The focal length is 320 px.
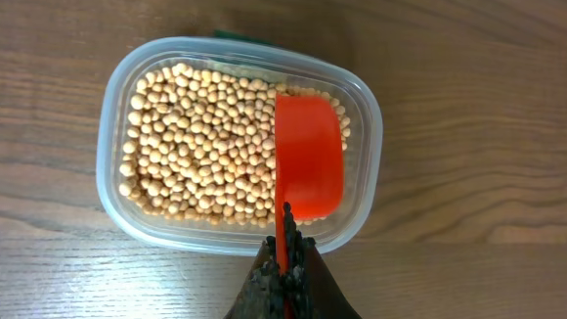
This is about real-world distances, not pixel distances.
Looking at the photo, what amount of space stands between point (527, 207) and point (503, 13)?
192 mm

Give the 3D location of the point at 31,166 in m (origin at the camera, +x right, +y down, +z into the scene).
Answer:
(-0.177, 0.005, 0.218)

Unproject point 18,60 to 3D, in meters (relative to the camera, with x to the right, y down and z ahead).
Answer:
(-0.180, -0.067, 0.210)

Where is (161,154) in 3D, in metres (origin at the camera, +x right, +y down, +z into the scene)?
(-0.070, -0.003, 0.182)

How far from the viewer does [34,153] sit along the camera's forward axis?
0.715ft

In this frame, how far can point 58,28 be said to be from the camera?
21.3 cm

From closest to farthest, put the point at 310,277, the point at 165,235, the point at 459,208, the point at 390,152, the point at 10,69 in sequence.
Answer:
the point at 310,277 → the point at 165,235 → the point at 10,69 → the point at 390,152 → the point at 459,208

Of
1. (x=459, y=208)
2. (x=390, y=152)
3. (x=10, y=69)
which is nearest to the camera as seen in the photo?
(x=10, y=69)

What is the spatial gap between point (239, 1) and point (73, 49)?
12.4 cm

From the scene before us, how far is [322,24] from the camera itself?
10.02 inches

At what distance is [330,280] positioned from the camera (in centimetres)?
7.3

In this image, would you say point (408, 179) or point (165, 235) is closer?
point (165, 235)

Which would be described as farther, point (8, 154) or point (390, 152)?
point (390, 152)

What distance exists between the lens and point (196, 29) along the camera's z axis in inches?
9.20

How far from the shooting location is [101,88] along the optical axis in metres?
0.223

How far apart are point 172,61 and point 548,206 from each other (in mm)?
382

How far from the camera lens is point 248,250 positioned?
18.7cm

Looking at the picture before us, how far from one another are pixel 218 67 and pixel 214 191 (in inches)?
2.91

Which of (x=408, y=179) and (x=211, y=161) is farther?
(x=408, y=179)

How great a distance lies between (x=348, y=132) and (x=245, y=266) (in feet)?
0.453

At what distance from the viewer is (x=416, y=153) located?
0.286 meters

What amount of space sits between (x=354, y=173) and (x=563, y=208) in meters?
0.278

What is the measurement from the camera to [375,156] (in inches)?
7.80
